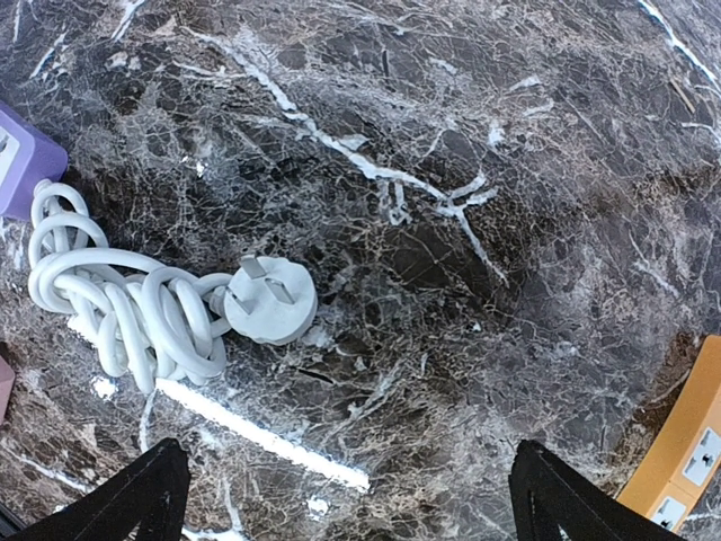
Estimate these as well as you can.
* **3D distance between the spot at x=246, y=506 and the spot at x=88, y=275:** 14.5 centimetres
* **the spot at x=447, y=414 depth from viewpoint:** 18.2 centimetres
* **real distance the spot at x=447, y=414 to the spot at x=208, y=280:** 13.2 centimetres
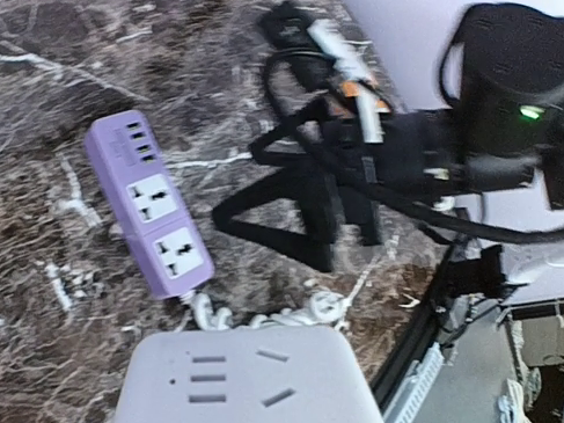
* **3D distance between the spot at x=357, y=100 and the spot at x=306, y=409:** 18.6 centimetres
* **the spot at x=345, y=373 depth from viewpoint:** 8.2 centimetres
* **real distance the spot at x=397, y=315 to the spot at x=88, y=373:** 43.3 centimetres
